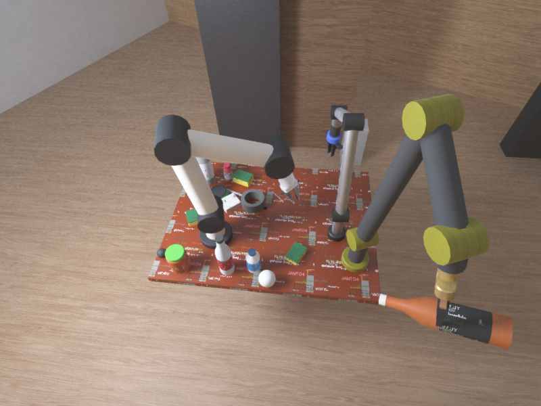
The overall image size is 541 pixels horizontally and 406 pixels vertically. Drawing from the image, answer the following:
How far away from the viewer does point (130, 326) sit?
1.99 metres

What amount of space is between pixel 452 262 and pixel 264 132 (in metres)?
2.15

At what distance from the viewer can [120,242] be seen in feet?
7.83

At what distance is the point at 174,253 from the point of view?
1276 mm

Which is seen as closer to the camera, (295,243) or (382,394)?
(295,243)

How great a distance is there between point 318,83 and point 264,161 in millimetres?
1601

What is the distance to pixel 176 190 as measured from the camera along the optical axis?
2.70m

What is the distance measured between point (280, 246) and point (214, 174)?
518mm

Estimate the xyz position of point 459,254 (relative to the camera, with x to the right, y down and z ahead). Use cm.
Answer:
(37.7, 10.2, 64.8)

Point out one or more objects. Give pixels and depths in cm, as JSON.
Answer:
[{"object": "ball", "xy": [266, 278], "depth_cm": 124.8}, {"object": "jar", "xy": [178, 258], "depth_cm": 126.1}, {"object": "box", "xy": [230, 203], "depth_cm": 154.0}, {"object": "bottle", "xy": [457, 319], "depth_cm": 80.0}]

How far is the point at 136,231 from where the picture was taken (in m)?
2.44

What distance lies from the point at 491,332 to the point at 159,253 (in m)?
1.16

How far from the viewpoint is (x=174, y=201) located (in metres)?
2.62

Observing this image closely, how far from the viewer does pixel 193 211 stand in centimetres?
151.0

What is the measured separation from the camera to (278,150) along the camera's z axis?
1.14 m

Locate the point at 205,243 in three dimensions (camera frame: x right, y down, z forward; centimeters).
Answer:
(-27.7, 17.2, 139.3)

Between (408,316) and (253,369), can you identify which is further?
(408,316)

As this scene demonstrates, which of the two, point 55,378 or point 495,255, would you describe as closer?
point 55,378
